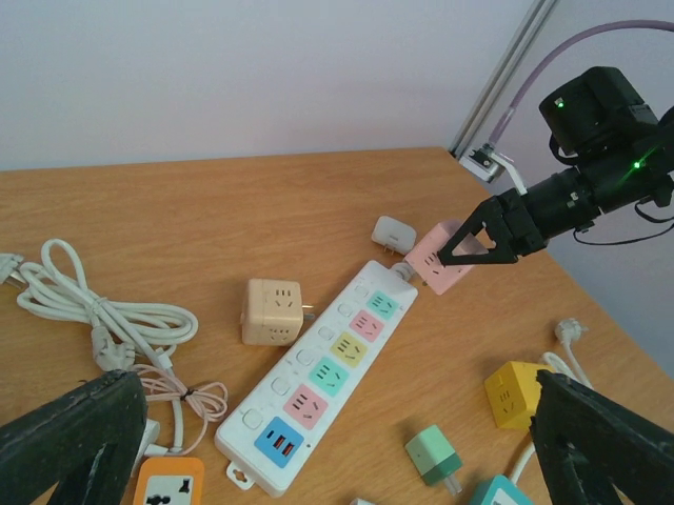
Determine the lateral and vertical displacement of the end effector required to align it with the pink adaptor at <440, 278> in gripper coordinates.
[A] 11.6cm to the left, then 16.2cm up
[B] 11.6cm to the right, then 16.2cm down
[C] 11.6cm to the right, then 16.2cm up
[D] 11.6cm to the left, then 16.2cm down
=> B
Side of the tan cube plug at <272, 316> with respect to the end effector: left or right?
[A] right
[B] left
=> B
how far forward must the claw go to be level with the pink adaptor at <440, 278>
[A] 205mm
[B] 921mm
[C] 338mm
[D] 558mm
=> C
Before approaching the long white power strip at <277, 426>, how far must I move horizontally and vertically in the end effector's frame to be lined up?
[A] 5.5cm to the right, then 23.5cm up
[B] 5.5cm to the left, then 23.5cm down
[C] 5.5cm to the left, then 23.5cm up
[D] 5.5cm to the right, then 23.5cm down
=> B
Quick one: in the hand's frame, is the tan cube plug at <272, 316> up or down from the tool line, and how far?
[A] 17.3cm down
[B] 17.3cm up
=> A
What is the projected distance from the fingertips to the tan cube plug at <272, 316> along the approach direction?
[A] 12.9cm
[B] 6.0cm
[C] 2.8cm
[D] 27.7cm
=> D
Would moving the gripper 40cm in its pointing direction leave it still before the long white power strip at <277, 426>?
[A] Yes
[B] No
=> B
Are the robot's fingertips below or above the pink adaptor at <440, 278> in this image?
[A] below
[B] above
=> A
